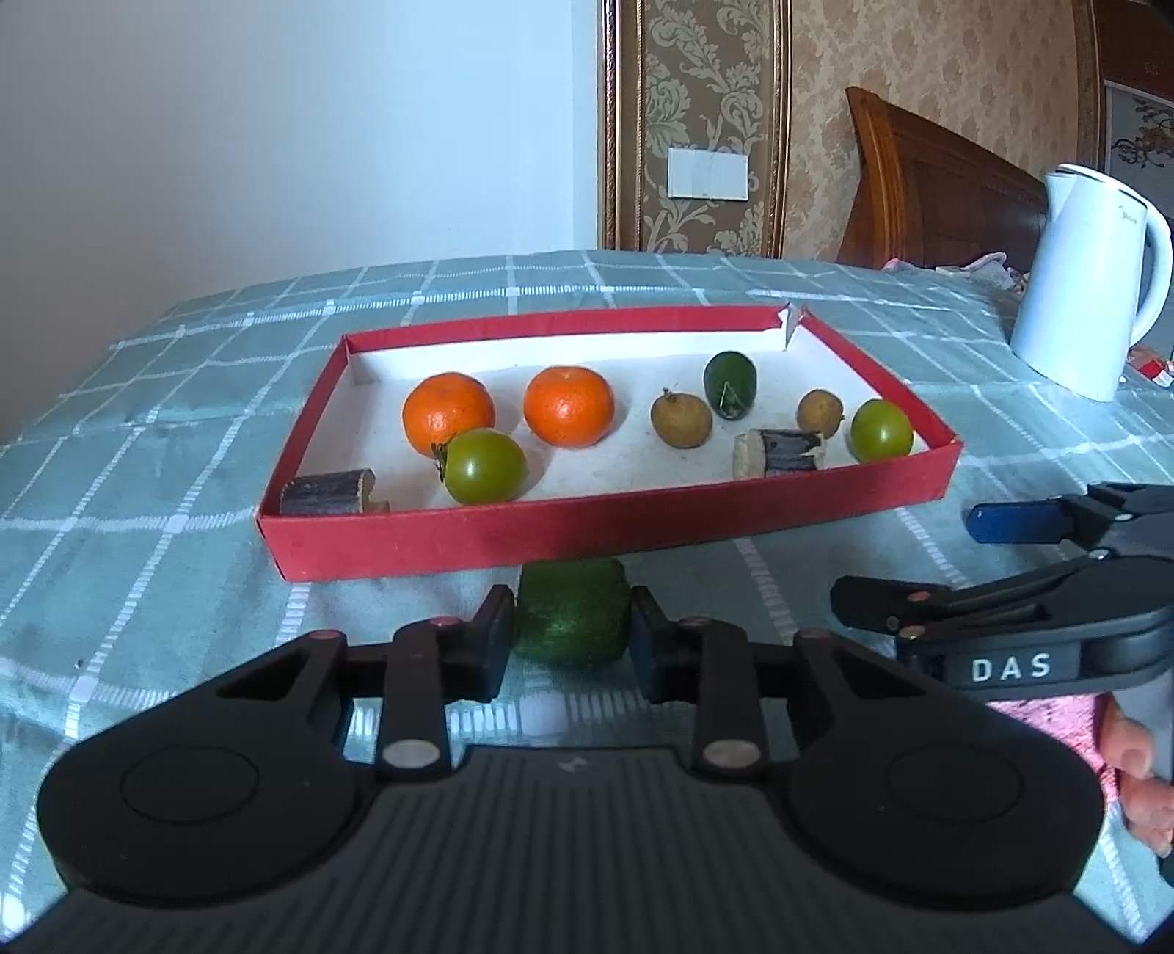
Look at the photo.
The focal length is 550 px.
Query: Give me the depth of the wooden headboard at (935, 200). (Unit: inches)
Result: ~39.2 inches
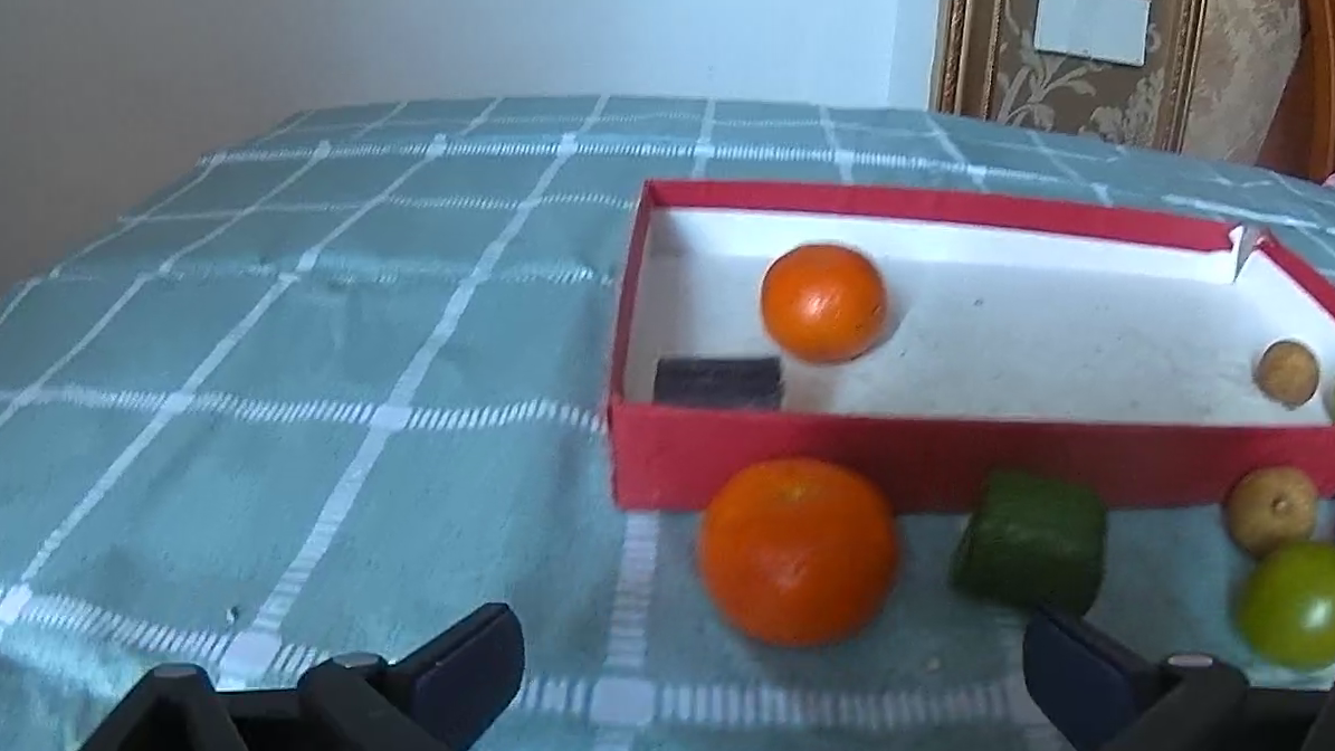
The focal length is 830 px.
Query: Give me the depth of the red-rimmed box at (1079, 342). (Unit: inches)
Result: ~12.5 inches
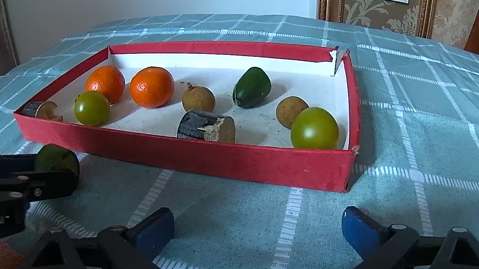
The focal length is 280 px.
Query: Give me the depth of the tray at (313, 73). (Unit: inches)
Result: ~12.1 inches
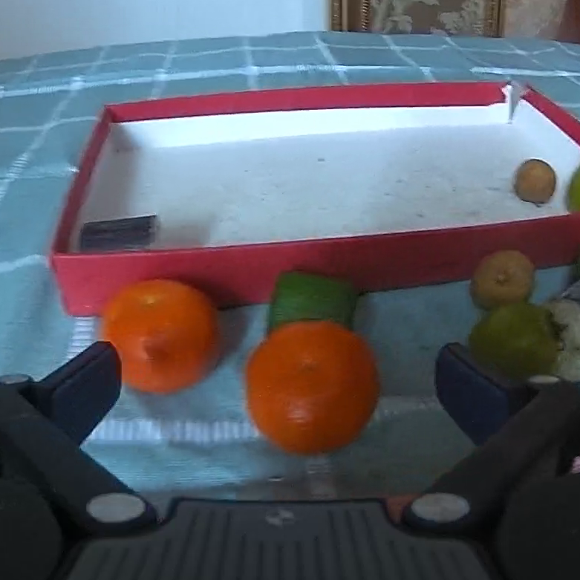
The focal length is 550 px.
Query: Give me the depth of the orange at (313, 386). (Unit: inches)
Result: ~6.1 inches
